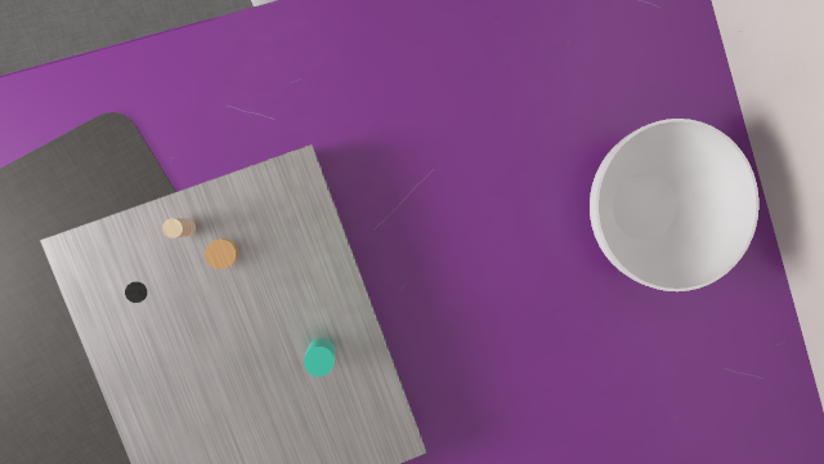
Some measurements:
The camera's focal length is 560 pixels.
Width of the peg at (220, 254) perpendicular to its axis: 1.8 cm
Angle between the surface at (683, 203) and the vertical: 58 degrees
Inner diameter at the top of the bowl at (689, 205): 10.6 cm
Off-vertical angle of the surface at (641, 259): 49 degrees
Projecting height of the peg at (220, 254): 0.9 cm
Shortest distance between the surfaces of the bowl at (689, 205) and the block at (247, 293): 15.1 cm
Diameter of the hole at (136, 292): 1.3 cm
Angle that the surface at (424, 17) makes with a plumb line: 90 degrees
